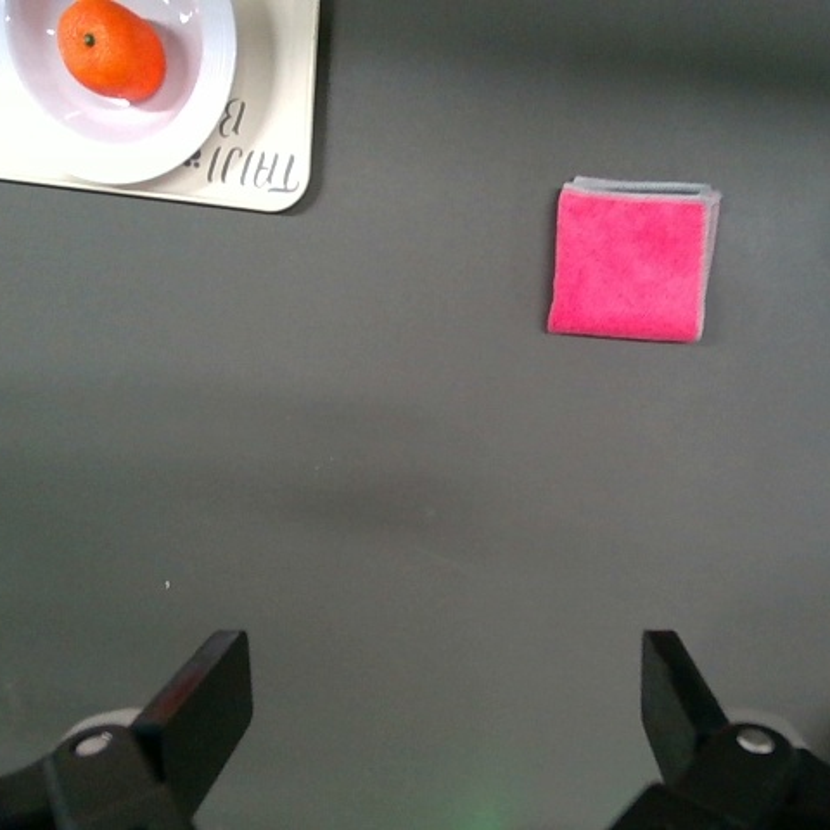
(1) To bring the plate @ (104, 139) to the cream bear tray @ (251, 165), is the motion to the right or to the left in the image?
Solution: right
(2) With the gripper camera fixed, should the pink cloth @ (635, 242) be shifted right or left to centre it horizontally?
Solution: left
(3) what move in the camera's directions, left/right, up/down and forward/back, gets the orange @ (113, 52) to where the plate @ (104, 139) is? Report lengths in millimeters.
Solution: left 46 / down 35 / forward 71
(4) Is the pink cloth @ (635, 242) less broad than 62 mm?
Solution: no
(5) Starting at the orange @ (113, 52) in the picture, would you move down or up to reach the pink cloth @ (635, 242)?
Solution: down
